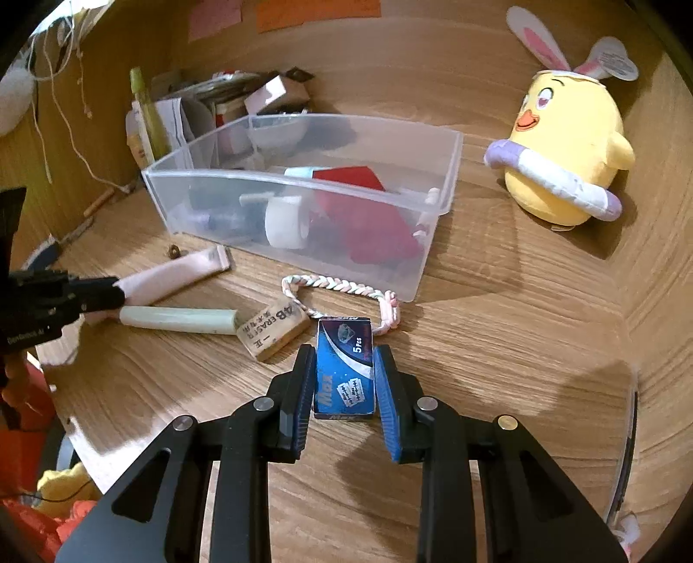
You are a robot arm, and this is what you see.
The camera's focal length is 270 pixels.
Of the two, pixel (184, 351) and pixel (323, 499), which one is farther back?
(A) pixel (184, 351)
(B) pixel (323, 499)
A
Where along the depth axis is pixel (364, 101), counting from the camera?
(A) 22.3 inches
(B) 12.8 inches
(C) 67.5 inches
(D) 38.8 inches
B
depth from camera for pixel (376, 328)
(A) 10.4 inches
(B) 5.9 inches
B
Report the depth value at pixel (362, 111).
(A) 22.2 inches
(B) 13.3 inches
B
Quick one: depth of pixel (231, 291)?
(A) 7.1 inches
(B) 10.4 inches
A
In three-dimensional space, how far apart are pixel (372, 69) and pixel (231, 291)?
(A) 22.4 inches
(B) 13.7 inches
B
Distance of pixel (364, 101) relative to pixel (323, 499)?
(A) 9.8 inches
(B) 17.3 inches
(C) 5.6 inches
B
What's the 3D distance pixel (184, 351) to pixel (362, 111)?
(A) 3.8 inches
(B) 30.0 inches
(C) 15.1 inches
(D) 7.6 inches
C
